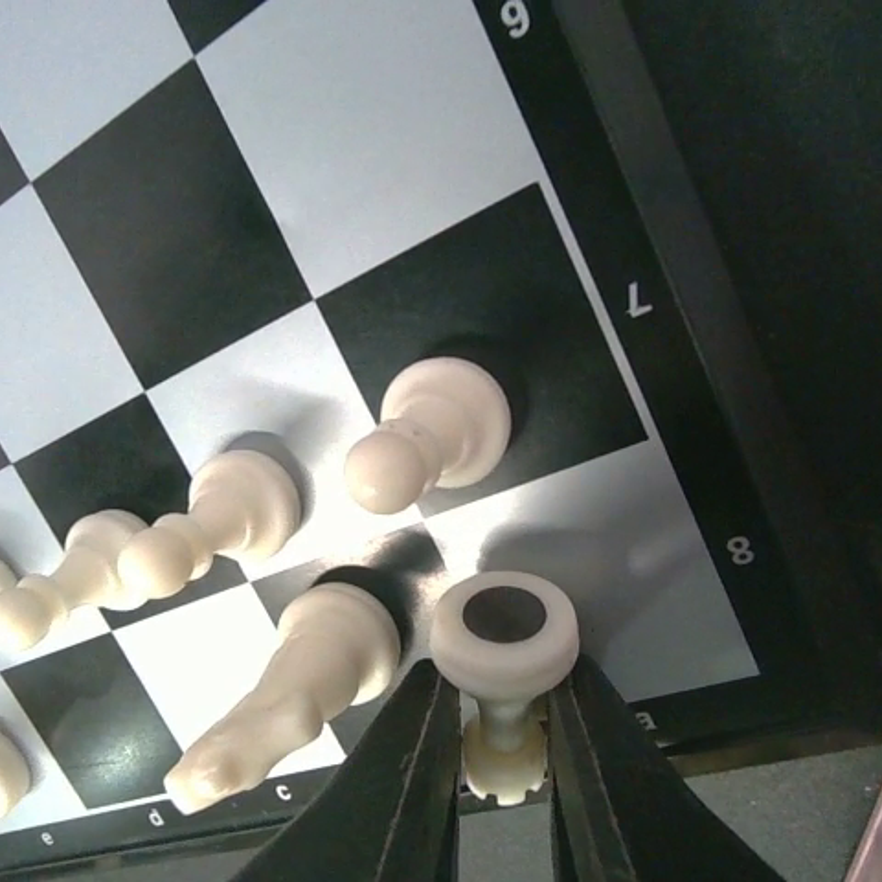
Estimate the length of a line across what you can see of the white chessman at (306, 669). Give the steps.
True size ≈ 3.1 cm
Endpoints: (171, 770), (387, 610)
Size in pixels = √((387 − 171)² + (770 − 610)²) = 269 px
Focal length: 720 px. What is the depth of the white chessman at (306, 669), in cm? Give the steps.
Depth = focal length × true size / size in pixels = 720 × 3.1 / 269 = 8.3 cm
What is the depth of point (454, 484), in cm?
8.6
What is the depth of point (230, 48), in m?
0.083
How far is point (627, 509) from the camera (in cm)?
8.6
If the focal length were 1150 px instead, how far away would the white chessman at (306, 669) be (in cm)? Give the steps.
Depth = focal length × true size / size in pixels = 1150 × 3.1 / 269 = 13.3 cm
